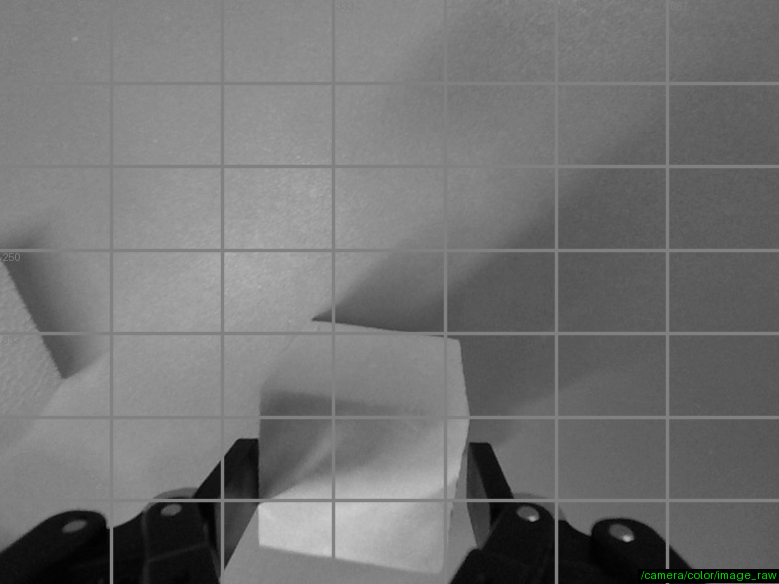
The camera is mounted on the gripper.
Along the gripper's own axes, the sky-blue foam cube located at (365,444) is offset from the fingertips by 0.002 meters right, 0.022 meters up and 0.026 meters back.
